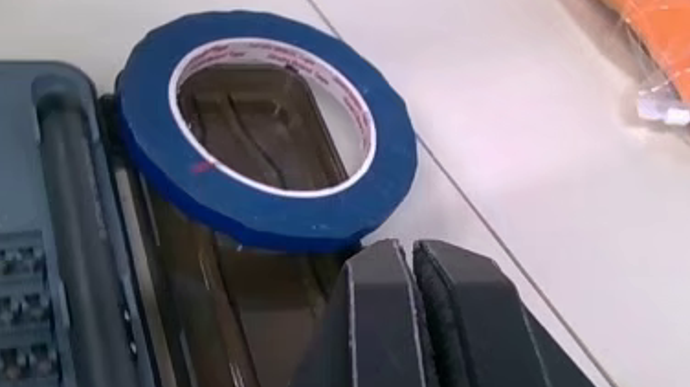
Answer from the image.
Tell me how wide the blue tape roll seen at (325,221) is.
Around 11.3 centimeters.
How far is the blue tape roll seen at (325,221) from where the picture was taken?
Around 25.0 centimeters.
